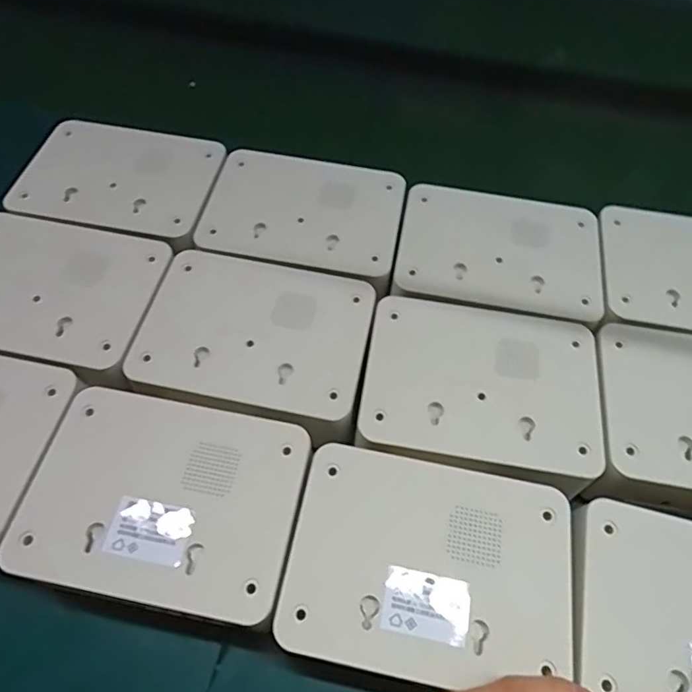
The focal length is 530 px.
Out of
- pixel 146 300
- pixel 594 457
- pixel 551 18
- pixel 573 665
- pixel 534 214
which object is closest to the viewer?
pixel 573 665

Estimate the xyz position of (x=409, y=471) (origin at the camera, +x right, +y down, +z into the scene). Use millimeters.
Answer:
(35, 69, 291)

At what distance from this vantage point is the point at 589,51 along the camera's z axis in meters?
0.608

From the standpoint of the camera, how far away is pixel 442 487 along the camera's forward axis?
28.6 centimetres

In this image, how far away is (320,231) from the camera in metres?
0.369

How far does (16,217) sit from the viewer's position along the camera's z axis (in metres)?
0.363

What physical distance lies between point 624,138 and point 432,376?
21.35 inches

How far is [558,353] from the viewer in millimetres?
328

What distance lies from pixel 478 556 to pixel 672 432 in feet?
0.455

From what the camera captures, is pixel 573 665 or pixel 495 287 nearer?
pixel 573 665

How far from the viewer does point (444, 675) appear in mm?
244

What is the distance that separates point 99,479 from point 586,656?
256mm

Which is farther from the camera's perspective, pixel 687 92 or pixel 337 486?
pixel 687 92

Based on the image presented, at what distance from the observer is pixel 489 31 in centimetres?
60.0

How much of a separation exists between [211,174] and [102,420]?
0.199 m

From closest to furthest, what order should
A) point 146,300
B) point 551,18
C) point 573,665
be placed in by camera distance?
point 573,665, point 146,300, point 551,18

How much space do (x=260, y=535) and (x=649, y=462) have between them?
0.711 ft

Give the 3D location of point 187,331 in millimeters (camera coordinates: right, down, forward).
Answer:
(-97, -9, 324)

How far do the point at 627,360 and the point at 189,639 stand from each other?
30.4 centimetres

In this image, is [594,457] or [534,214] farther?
[534,214]

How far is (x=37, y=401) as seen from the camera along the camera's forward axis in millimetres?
301

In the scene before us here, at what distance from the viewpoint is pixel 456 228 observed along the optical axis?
37.6 cm

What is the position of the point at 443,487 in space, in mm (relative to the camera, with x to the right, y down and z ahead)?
(53, 76, 286)
